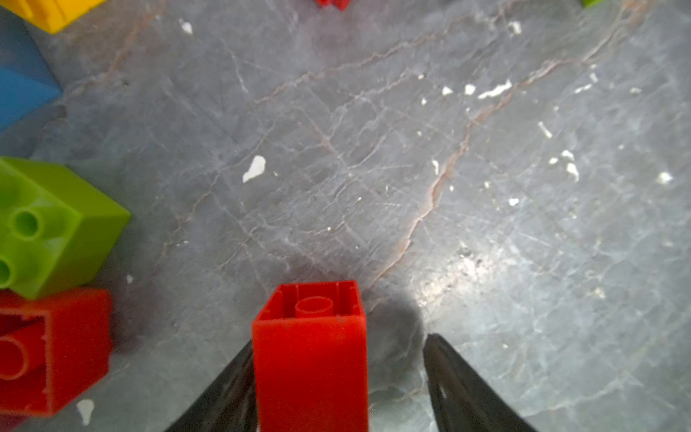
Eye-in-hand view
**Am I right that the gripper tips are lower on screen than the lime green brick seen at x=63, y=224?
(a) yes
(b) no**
(a)

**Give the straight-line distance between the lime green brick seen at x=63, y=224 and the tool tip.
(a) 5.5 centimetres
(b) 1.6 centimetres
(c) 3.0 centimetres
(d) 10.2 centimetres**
(d)

